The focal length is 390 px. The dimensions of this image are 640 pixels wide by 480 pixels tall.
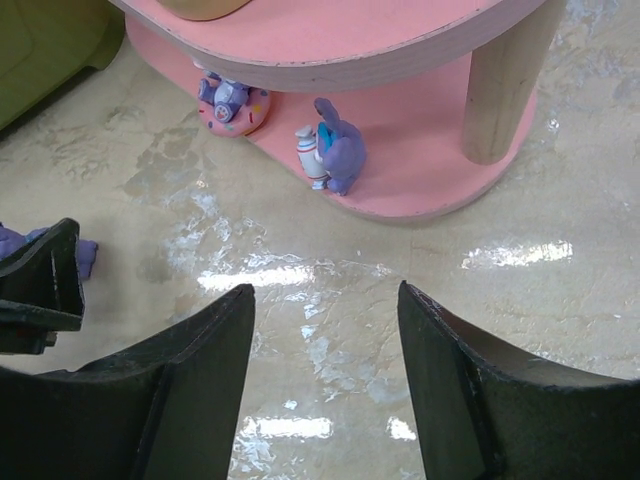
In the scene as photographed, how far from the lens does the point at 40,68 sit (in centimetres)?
36.7

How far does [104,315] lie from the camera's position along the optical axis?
1.134ft

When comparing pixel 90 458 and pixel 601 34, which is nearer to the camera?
pixel 90 458

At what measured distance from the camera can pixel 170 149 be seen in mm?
362

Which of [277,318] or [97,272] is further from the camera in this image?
[97,272]

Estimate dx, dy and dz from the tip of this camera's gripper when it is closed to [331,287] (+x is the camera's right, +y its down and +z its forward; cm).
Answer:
(0.4, 1.3, 14.7)

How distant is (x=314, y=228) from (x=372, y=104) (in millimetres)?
101

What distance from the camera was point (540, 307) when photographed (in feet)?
0.838

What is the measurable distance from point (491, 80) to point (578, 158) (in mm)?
141

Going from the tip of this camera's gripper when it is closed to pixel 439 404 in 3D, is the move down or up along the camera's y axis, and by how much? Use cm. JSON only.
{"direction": "down", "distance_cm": 2.0}

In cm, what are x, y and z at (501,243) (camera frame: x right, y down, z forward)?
(11.9, -0.2, 27.0)

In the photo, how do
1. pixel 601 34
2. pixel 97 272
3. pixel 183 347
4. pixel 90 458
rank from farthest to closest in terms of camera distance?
pixel 97 272 > pixel 601 34 > pixel 183 347 > pixel 90 458

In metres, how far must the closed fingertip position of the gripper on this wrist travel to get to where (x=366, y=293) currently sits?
0.143

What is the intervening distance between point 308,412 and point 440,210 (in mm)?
170

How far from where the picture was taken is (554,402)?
0.154 feet

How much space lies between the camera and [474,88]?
18.5 cm

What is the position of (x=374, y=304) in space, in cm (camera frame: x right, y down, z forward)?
(3.3, 4.2, 28.5)

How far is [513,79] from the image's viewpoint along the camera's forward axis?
0.538 ft

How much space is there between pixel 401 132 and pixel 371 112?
28 millimetres

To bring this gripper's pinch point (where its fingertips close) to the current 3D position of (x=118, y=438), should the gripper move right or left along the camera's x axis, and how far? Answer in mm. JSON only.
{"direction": "left", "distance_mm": 29}

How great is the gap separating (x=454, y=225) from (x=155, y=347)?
236mm

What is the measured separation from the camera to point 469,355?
8.1cm

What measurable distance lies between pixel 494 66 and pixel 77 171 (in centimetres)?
39.1

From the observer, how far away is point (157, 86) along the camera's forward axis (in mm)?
382

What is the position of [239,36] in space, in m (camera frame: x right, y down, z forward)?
(-0.027, -0.064, 0.118)

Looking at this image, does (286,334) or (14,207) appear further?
(14,207)

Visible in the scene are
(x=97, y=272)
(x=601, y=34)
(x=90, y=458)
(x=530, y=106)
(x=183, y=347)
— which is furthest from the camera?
(x=97, y=272)
